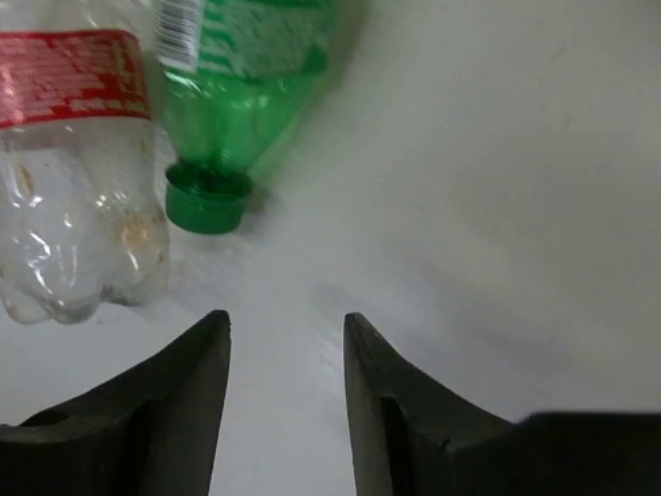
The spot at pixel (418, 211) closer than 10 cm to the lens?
no
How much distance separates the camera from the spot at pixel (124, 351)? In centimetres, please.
23.9 cm
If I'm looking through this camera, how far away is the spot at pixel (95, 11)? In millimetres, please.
174 mm
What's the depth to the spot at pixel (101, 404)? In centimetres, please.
7.9 cm
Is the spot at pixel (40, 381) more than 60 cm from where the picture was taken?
no
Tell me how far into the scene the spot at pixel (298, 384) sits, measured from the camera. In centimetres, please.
23.0 cm
